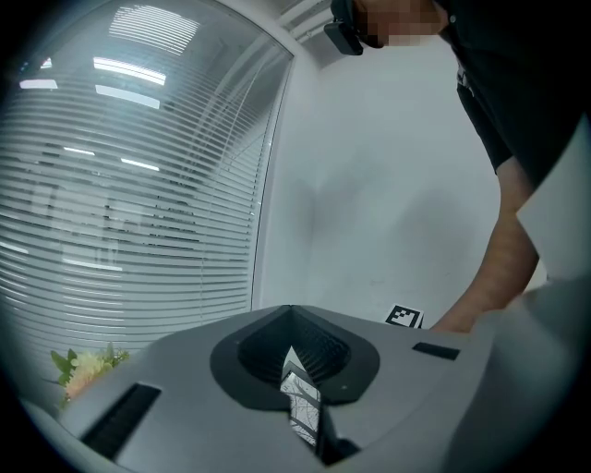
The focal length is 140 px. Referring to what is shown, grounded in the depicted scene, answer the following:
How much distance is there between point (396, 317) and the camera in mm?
199

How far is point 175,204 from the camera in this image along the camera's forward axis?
0.944 feet

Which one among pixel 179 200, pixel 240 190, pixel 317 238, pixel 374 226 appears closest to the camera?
pixel 179 200

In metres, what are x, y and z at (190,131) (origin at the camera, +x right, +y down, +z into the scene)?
(-0.302, -0.302, 0.290)

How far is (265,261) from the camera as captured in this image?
0.467 metres

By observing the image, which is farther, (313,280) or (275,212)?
(313,280)

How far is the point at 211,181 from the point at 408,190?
0.665 metres

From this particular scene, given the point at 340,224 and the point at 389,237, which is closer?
the point at 389,237

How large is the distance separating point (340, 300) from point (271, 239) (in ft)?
1.261

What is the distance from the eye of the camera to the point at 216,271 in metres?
0.371

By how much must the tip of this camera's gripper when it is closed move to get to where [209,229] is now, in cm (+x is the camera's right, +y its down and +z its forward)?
(-25.1, -7.1, 24.8)

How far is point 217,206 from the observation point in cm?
37.5

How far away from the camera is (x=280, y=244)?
51.7 centimetres

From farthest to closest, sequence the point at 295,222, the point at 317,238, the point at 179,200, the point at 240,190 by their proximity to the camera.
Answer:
1. the point at 317,238
2. the point at 295,222
3. the point at 240,190
4. the point at 179,200

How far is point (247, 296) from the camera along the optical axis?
0.439 m

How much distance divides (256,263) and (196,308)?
0.225 meters

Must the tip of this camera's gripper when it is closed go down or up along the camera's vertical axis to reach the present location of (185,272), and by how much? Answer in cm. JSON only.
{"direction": "down", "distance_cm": 4.5}

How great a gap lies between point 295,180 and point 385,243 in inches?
17.41

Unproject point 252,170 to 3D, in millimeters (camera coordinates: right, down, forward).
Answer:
(-152, -234, 460)

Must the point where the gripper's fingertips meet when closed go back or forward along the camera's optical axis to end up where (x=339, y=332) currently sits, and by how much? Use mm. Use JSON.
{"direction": "back", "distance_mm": 49}

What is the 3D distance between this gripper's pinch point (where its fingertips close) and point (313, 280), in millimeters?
555

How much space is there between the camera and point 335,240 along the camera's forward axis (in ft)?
1.931

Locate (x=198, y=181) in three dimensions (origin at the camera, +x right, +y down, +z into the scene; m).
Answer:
(-0.269, -0.151, 0.327)

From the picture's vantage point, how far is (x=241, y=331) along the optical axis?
61 mm

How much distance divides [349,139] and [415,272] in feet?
2.149

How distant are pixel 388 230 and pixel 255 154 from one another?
1.850ft

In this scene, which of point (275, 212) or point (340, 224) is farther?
point (340, 224)
